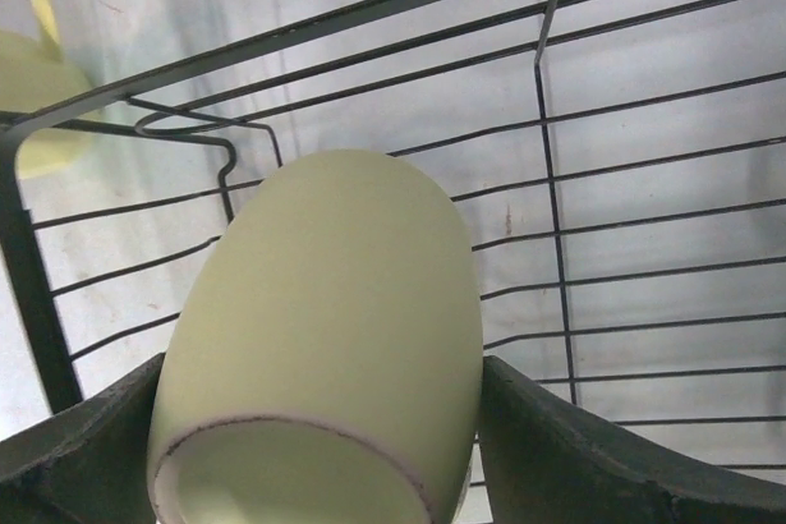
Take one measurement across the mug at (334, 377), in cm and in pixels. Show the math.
Actual size ≈ 6.5 cm
Opposite edges: (171, 342), (477, 408)
Size in the image = √((477 − 171)² + (408 − 342)²) = 313 px
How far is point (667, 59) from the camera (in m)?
0.250
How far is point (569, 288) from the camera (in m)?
0.286
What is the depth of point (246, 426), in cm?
9.3
